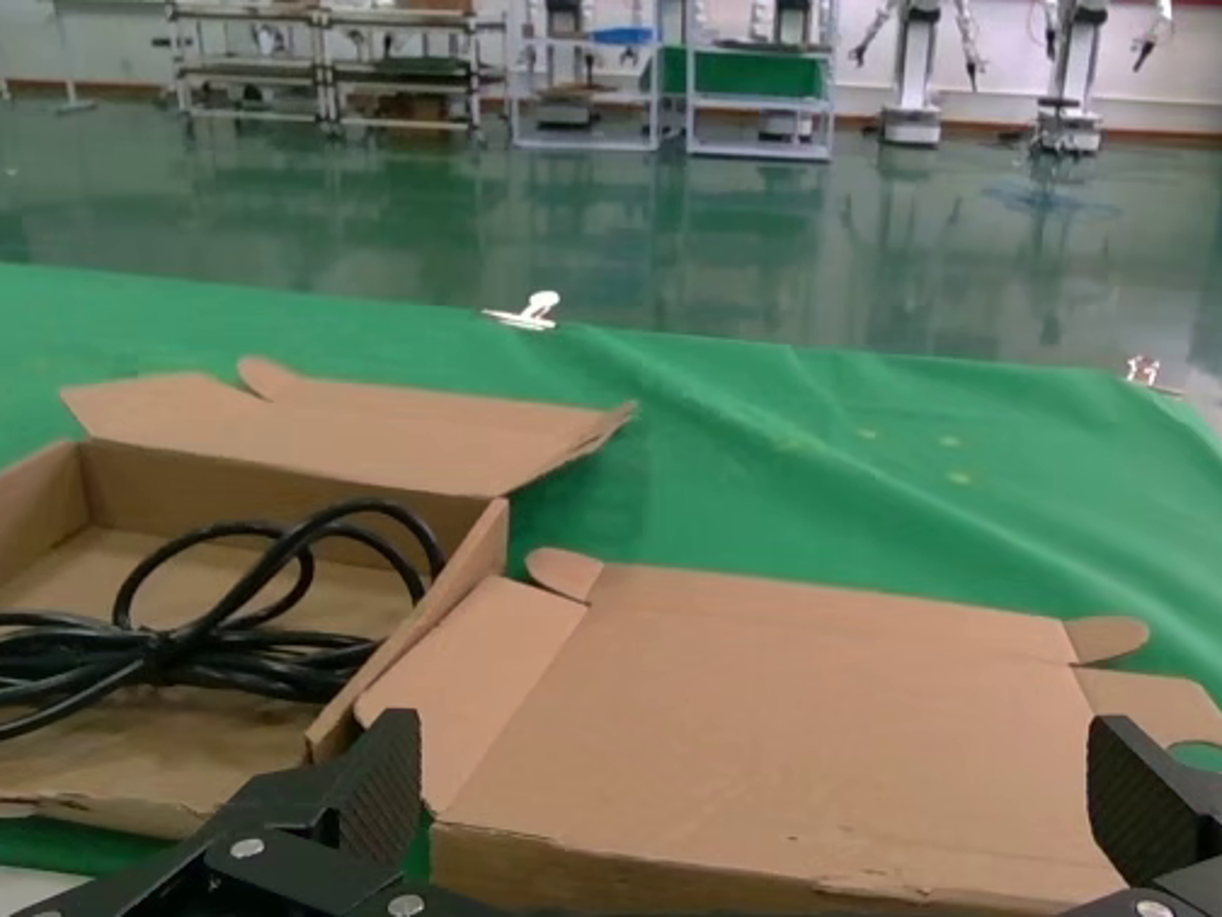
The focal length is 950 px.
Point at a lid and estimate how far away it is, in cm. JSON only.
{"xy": [406, 440], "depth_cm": 59.0}
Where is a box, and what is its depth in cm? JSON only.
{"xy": [183, 452], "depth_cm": 51.1}
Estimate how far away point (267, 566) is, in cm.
40.8
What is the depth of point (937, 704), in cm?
41.8
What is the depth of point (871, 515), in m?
0.587
